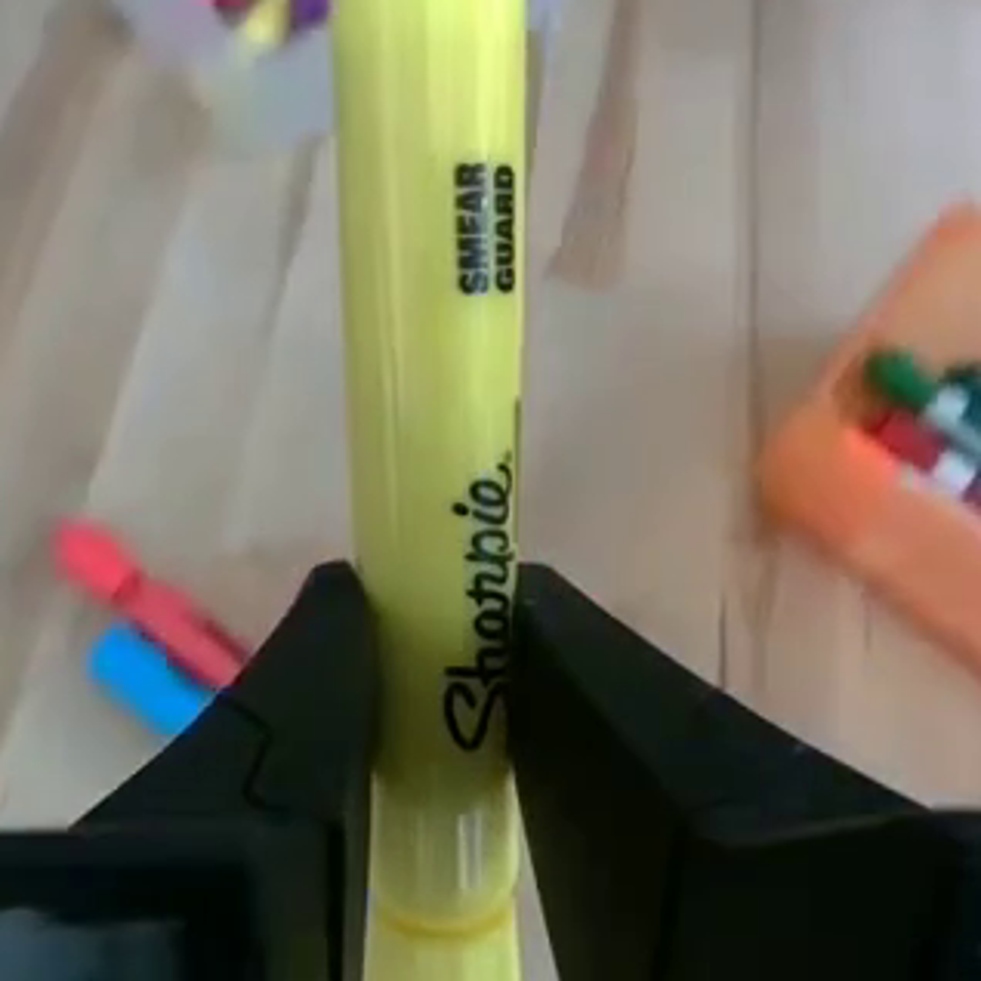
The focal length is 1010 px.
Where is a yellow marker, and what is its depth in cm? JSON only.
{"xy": [430, 23], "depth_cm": 8.9}
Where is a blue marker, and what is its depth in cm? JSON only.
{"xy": [149, 686], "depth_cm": 29.7}
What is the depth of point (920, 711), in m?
0.345
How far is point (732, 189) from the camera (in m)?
0.437
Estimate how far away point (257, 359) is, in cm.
36.7
